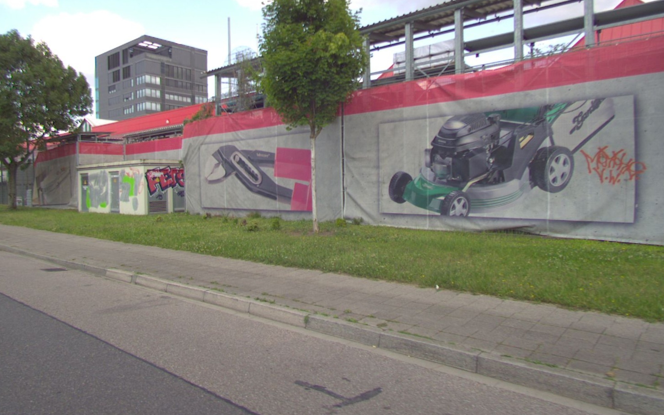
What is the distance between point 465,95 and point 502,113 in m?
0.99

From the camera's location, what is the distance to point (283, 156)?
15.6 metres

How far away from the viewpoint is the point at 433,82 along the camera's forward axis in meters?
12.3

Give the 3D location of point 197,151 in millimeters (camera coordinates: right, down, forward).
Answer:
(-5627, -2272, 18449)

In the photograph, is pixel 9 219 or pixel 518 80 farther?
pixel 9 219

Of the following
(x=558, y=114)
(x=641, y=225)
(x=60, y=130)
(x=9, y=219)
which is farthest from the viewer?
(x=60, y=130)

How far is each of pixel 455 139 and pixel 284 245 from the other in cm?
523

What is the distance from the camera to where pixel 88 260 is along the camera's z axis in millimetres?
10310

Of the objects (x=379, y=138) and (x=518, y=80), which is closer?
(x=518, y=80)

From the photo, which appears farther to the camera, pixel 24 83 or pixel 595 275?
pixel 24 83

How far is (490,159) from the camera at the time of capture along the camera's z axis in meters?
11.5

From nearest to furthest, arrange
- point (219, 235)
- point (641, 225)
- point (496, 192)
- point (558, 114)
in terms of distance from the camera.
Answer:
point (641, 225), point (558, 114), point (496, 192), point (219, 235)

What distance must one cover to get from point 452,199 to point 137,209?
16.1m

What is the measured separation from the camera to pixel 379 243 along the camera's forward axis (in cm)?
1036

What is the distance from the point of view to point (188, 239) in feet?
39.3

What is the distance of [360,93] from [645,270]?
8.51 m

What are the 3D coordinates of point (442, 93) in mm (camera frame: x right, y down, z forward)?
(2884, -2930, 12147)

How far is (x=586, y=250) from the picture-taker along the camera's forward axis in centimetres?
869

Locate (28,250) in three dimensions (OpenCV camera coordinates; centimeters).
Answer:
(-856, 121, 1211)

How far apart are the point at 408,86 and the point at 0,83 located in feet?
70.7

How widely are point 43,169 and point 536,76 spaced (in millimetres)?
30668

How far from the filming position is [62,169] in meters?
27.2

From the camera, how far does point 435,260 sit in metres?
8.53
